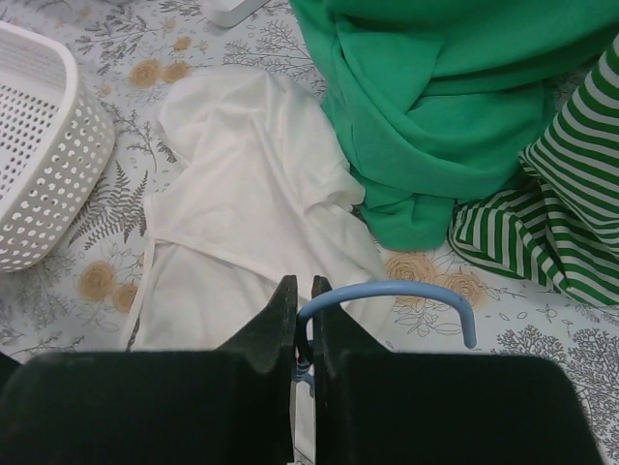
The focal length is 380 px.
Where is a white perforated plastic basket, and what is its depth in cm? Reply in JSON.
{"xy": [39, 127], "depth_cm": 43.6}
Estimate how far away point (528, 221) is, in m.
0.258
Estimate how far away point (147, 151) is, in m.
0.397
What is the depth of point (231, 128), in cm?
37.5
